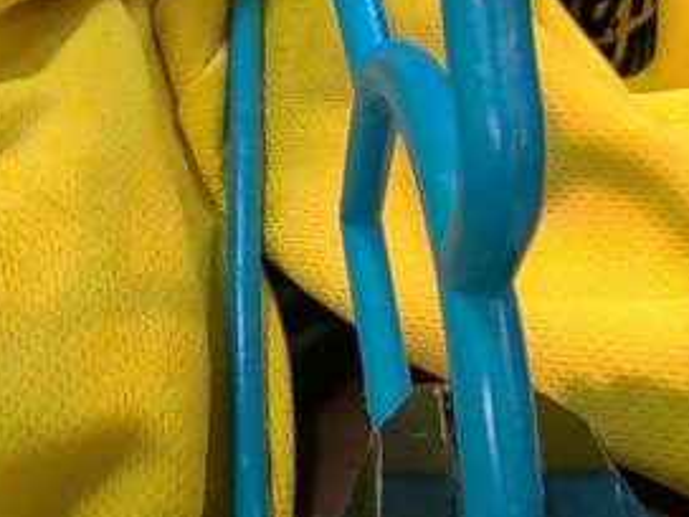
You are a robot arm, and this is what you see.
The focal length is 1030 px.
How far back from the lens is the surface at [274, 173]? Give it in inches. 6.7 inches.
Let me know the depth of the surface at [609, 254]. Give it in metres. 0.151 metres.
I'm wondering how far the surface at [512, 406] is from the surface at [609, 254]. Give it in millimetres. 81 millimetres.
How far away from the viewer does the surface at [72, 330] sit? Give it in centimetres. 13.1 centimetres.
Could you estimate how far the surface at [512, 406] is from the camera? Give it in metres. 0.075 metres.
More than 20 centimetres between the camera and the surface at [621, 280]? No.
